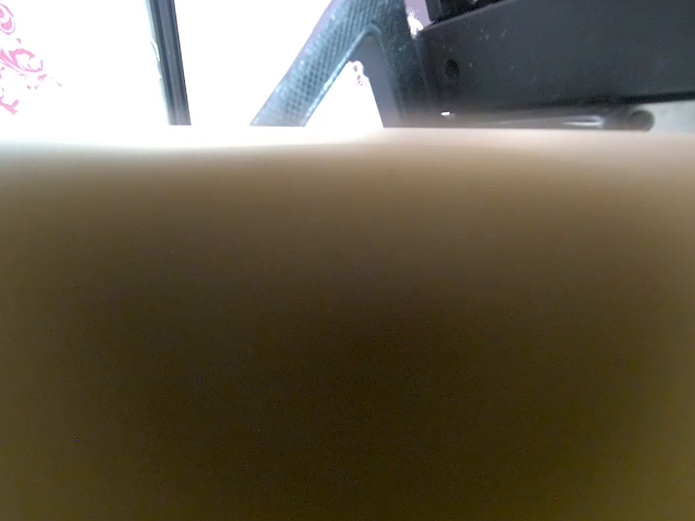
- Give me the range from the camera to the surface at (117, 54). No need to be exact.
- 63 centimetres
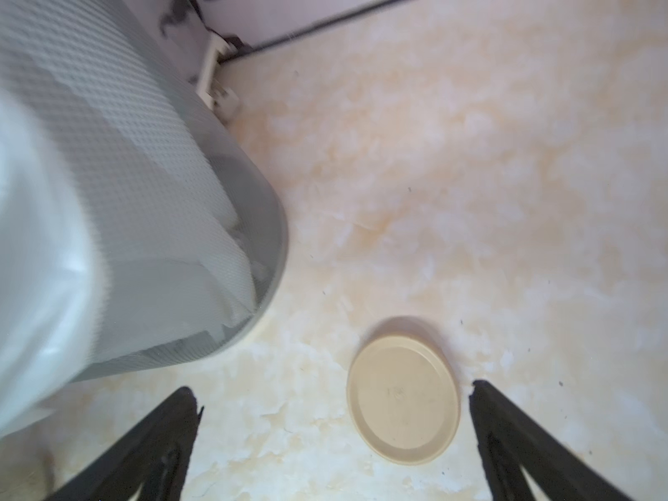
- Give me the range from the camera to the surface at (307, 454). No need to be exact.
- 24 centimetres
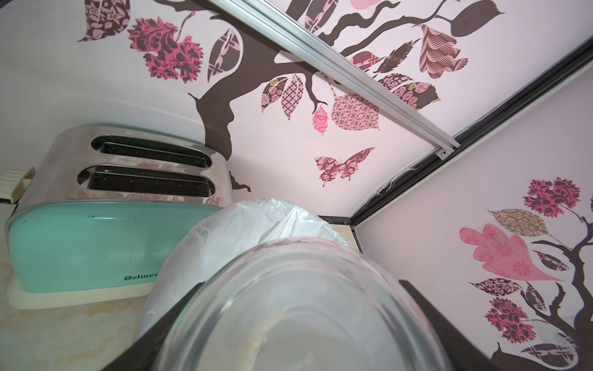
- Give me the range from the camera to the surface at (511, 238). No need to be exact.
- 51 centimetres
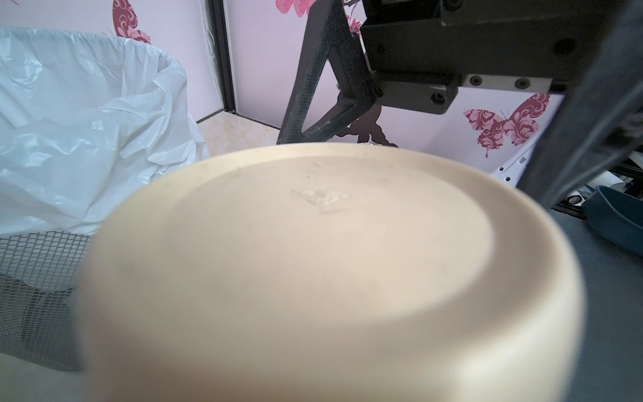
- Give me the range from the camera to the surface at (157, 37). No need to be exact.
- 58 centimetres
